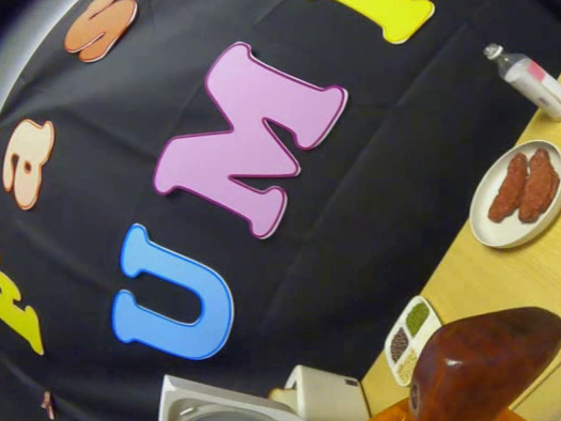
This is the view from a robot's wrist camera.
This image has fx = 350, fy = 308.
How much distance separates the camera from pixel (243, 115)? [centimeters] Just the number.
68.8

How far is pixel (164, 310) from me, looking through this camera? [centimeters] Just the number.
75.9

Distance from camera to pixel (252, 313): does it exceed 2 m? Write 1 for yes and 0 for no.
0

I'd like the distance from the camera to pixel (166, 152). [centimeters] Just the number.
70.6

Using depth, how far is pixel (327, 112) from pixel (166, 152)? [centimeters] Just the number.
35.4

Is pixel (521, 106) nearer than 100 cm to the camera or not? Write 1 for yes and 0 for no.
1

